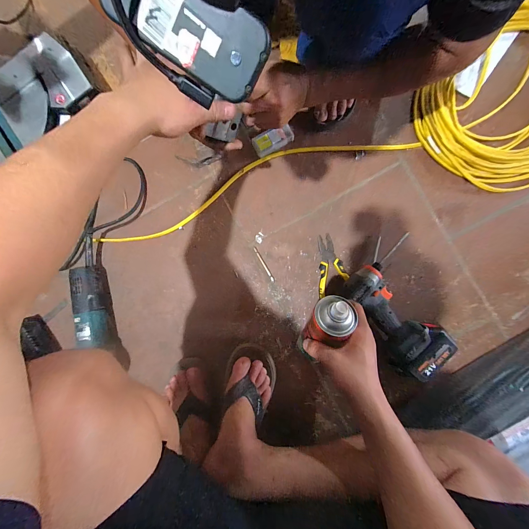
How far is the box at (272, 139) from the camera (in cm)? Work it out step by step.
Endpoints: (254, 148), (293, 131)
Real size ~ 10.0 cm
Size in the image = sqrt((293 - 254)**2 + (148 - 131)**2) = 43 px
Focal length ~ 250 px
Distance = focal length * real size / size in the image = 250 * 10.0 / 43 = 58.1 cm
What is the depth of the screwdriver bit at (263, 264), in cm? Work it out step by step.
Endpoints: (253, 247), (274, 282)
Real size ~ 9.9 cm
Size in the image = sqrt((274 - 253)**2 + (282 - 247)**2) = 41 px
Distance = focal length * real size / size in the image = 250 * 9.9 / 41 = 60.4 cm
